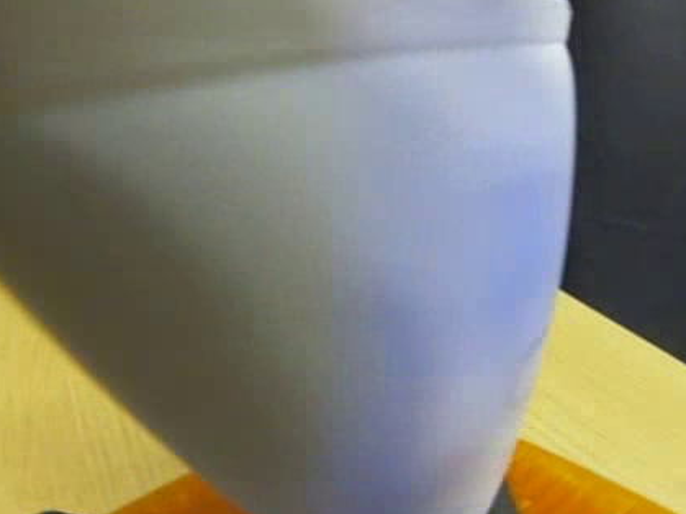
estimated depth of point [678, 46]: 16.5 in
dist point [678, 46] to point [673, 154]: 6.1 in
est. distance point [634, 105] to point [668, 40]: 4.4 in
point [673, 154] depth (from camera): 19.0 in
point [634, 105] camera distance: 19.2 in
point [668, 40] distance from viewpoint: 16.6 in
